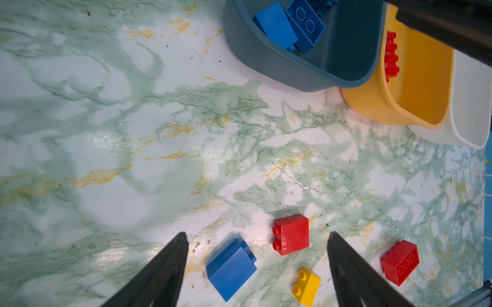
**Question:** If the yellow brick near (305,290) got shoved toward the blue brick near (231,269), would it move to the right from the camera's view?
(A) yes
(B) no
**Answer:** B

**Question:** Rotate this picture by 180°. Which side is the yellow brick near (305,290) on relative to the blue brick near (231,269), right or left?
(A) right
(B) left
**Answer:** B

